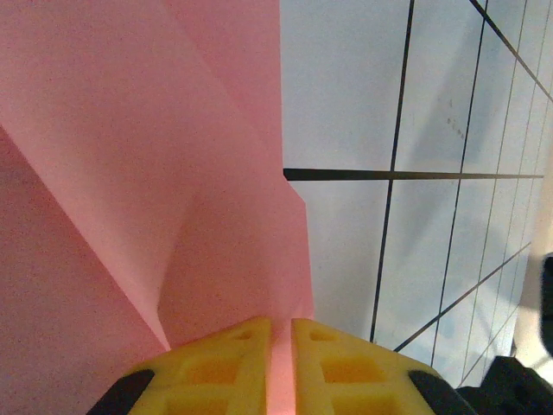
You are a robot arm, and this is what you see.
how far between the paper at column 173, row 173 and pixel column 491, row 34
Measure in millimetres. Answer in a sentence.
Answer: From the paper at column 173, row 173 to pixel column 491, row 34 it is 248 millimetres.
Camera distance of the paper at column 173, row 173? Measure in millimetres. Answer in a sentence.
Answer: Seen from the camera, the paper at column 173, row 173 lies at a depth of 80 millimetres.
Of pixel column 57, row 34 and pixel column 497, row 176, which lies nearer to the camera? Answer in a sentence.
Answer: Measured from the camera, the closer of pixel column 57, row 34 and pixel column 497, row 176 is pixel column 57, row 34.
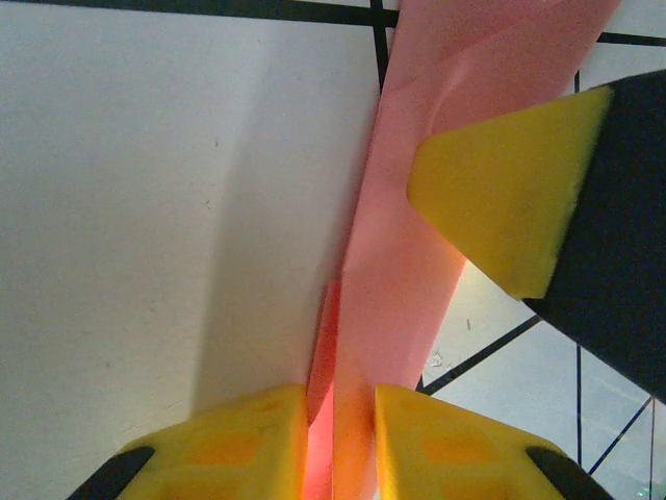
how far between the pink paper at column 401, row 280 and pixel column 315, row 363
Measure in millimetres. Answer in a sentence.
Answer: From the pink paper at column 401, row 280 to pixel column 315, row 363 it is 30 millimetres.
Camera distance of the pink paper at column 401, row 280? Measure in millimetres. Answer in a sentence.
Answer: Seen from the camera, the pink paper at column 401, row 280 lies at a depth of 105 millimetres.
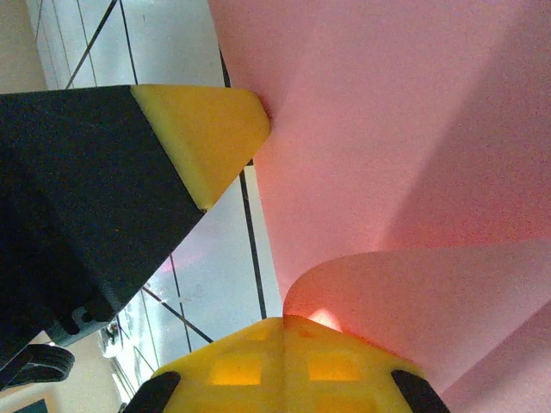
how far between the paper at column 387, row 129 and pixel column 365, row 39
Measure in millimetres. Answer in a sentence.
Answer: From the paper at column 387, row 129 to pixel column 365, row 39 it is 21 millimetres.
Camera distance of pixel column 32, row 388? Measure in millimetres. Answer in a sentence.
Answer: Seen from the camera, pixel column 32, row 388 lies at a depth of 572 millimetres.
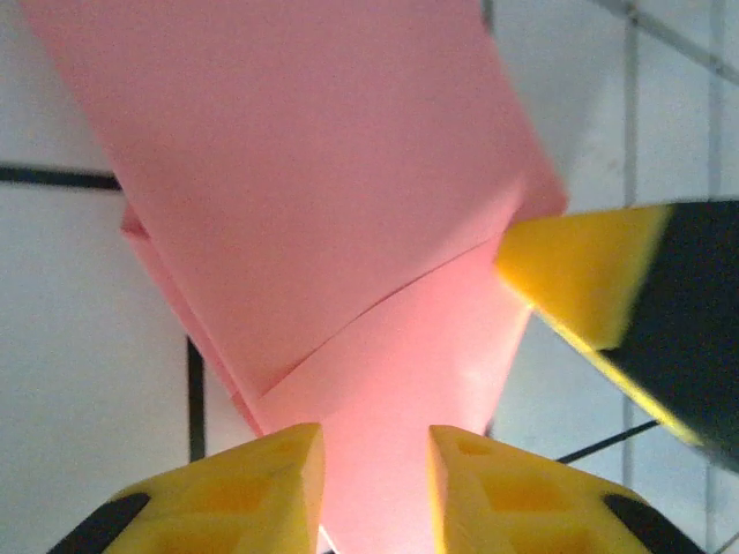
how far between the paper at column 323, row 173 and pixel column 135, row 142
Measure in millimetres. Answer in a sentence.
Answer: From the paper at column 323, row 173 to pixel column 135, row 142 it is 40 millimetres.
Camera distance of the paper at column 323, row 173? Measure in millimetres. Answer in a sentence.
Answer: Seen from the camera, the paper at column 323, row 173 lies at a depth of 107 millimetres.
